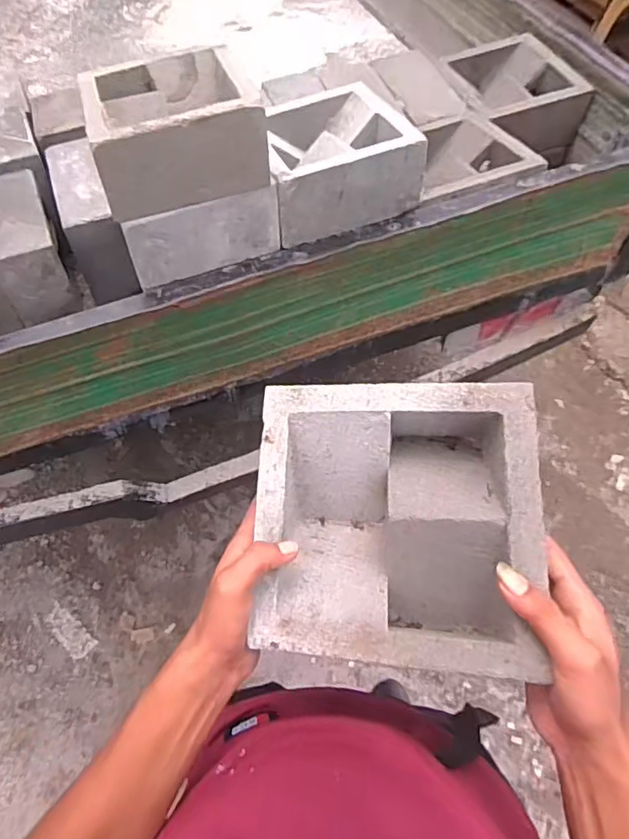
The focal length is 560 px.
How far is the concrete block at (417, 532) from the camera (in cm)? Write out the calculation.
Opposite edges: (255, 532), (546, 533)
Physical span: about 21.7 cm
Span in pixels = sqrt((546 - 255)^2 + (533 - 532)^2) = 291 px
Distance = focal length * physical span / span in pixels = 560 * 21.7 / 291 = 41.8 cm
